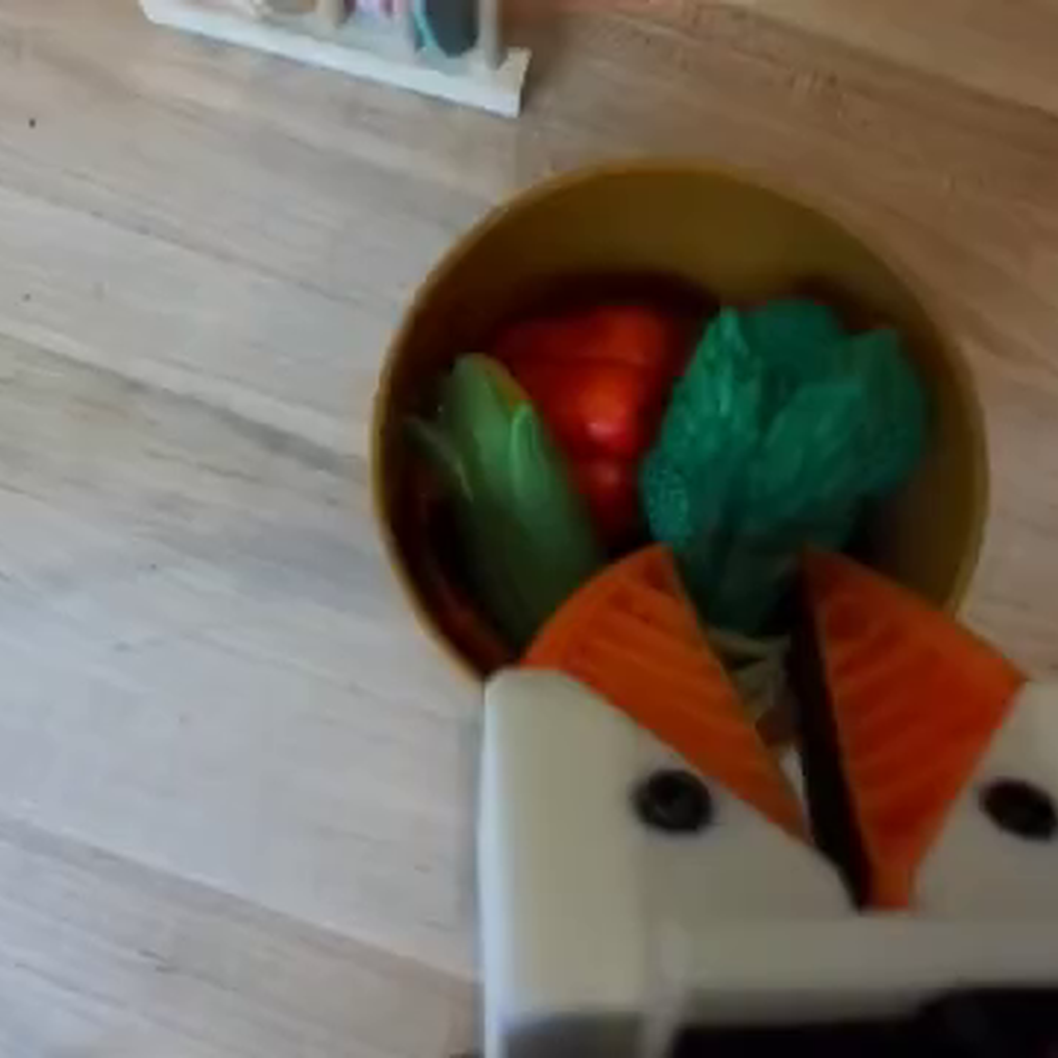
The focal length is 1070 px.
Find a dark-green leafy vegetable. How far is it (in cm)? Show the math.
Pixel: (797, 442)
Edges: (689, 365), (852, 525)
Span in the image = √((852 − 689)² + (525 − 365)²) = 228 px
True span ≈ 5.3 cm
Distance = focal length × true span ÷ span in the image = 1070 × 5.3 ÷ 228 = 24.9 cm
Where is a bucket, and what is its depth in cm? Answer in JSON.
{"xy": [401, 398], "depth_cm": 24.8}
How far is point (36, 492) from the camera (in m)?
0.334
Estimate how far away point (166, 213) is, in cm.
34.6
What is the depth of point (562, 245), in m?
0.269
